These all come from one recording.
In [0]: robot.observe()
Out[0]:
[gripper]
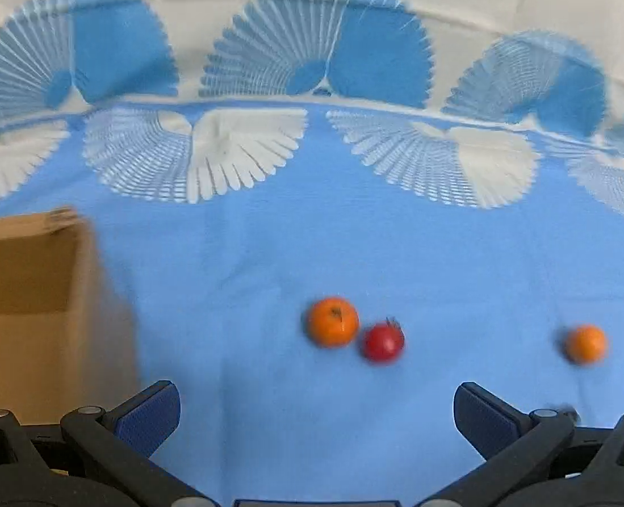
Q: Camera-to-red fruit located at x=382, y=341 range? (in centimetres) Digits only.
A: 30.3
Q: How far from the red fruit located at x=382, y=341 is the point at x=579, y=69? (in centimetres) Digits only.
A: 46.8
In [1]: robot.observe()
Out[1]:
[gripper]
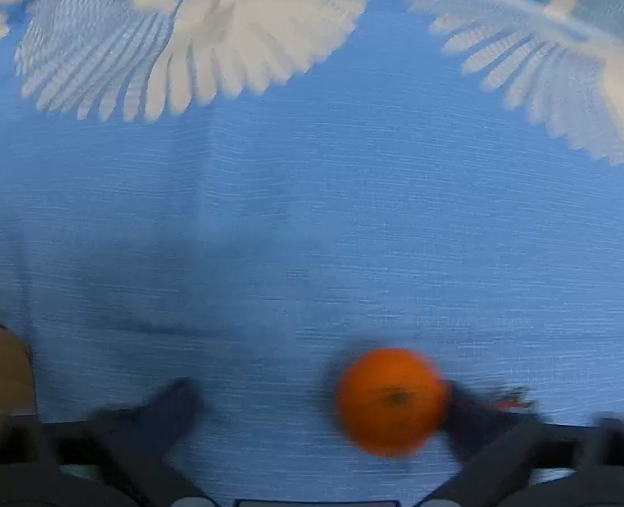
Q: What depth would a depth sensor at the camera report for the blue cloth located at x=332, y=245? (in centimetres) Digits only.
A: 17.2
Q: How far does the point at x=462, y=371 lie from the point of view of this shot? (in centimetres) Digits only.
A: 15.3
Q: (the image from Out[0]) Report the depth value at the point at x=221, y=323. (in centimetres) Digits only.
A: 32.1
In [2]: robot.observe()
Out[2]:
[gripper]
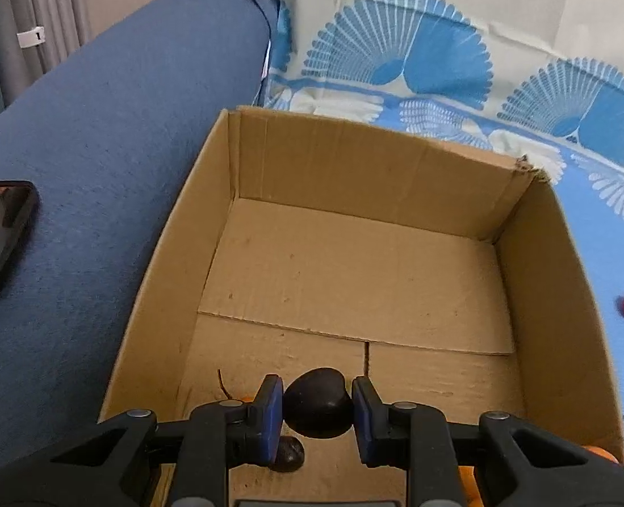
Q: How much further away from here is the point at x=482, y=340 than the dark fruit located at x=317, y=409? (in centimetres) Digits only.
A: 19.0
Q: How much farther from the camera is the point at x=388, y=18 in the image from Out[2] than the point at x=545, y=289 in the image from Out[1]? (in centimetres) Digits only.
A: 33.5
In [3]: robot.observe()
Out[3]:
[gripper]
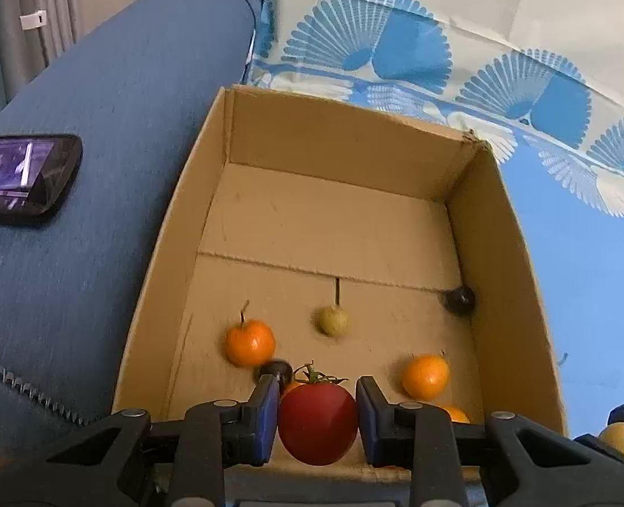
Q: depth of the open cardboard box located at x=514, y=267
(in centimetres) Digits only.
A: 32.9
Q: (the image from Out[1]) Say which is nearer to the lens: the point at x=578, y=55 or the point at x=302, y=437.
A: point at x=302, y=437
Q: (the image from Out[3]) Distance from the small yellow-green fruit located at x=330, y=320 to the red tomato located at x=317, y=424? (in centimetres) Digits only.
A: 21.7
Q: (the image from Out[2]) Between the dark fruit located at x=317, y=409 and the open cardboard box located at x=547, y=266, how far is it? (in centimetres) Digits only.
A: 25.3
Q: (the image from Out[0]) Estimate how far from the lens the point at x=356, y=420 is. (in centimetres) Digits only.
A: 28.5
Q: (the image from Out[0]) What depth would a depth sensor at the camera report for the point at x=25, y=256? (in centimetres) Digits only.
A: 22.2
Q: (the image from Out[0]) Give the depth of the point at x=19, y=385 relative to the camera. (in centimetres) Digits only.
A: 24.1
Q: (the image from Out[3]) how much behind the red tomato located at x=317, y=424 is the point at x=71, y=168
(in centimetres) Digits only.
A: 10.4
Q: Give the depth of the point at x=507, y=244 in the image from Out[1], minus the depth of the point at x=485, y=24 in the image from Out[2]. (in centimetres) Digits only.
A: -31.0
